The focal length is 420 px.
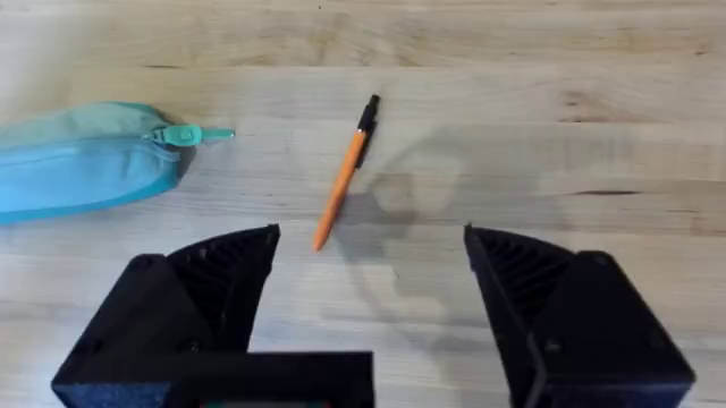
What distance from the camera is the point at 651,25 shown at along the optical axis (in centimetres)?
33.4

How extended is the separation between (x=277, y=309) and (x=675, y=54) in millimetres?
401

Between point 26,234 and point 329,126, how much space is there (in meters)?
0.319

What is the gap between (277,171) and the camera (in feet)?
1.232

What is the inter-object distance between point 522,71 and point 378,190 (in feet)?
0.515

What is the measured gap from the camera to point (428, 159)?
0.360 metres

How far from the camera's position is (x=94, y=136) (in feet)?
1.013

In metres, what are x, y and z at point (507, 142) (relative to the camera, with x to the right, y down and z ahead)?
(0.119, -0.047, 0.352)

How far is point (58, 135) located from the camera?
0.303 m

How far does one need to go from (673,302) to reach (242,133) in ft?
1.305

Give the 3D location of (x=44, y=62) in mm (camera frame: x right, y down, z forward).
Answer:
(-306, -128, 393)

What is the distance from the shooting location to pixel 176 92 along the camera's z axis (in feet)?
1.249

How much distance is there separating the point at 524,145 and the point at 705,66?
0.152 m

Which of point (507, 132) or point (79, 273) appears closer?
point (507, 132)

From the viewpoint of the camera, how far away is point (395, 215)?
0.367 m

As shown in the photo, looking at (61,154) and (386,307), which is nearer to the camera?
(61,154)

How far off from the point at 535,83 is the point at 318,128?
18.9 centimetres

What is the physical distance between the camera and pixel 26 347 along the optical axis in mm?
414

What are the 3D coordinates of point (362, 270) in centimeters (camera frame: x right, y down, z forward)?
(-0.5, 6.5, 37.3)

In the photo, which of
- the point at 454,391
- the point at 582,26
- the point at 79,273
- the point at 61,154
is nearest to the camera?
the point at 61,154

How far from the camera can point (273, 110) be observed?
0.372 meters

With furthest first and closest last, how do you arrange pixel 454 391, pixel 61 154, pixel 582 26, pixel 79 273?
pixel 79 273
pixel 454 391
pixel 582 26
pixel 61 154
